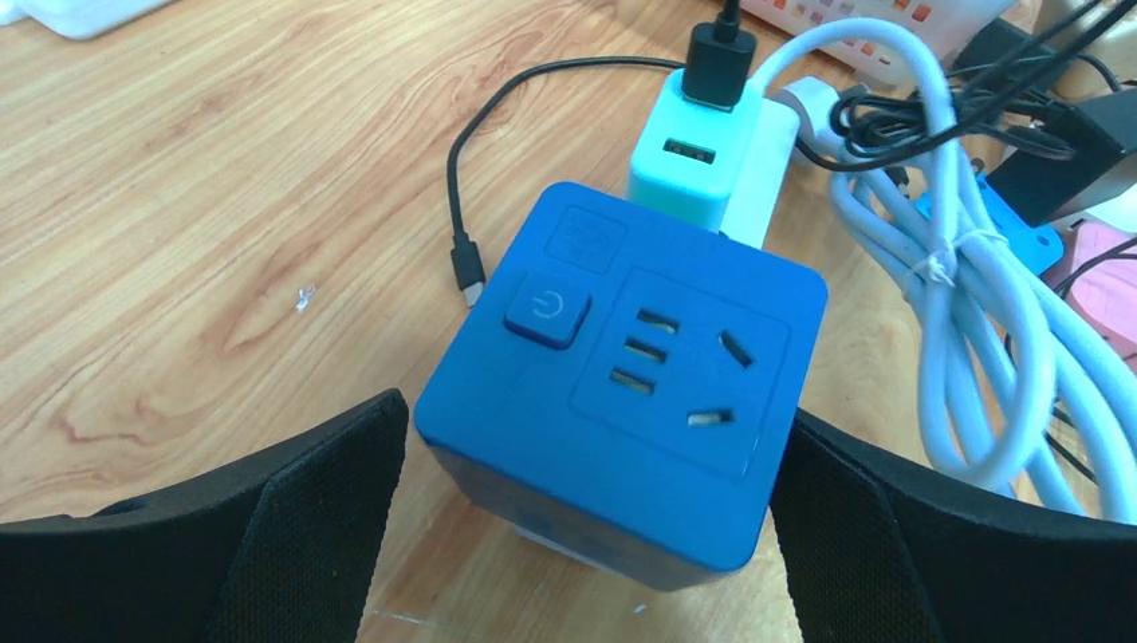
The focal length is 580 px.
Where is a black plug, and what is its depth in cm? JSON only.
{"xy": [724, 46], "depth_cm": 13.6}
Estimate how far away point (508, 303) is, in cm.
10.6
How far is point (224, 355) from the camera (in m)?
0.177
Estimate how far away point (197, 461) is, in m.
0.161
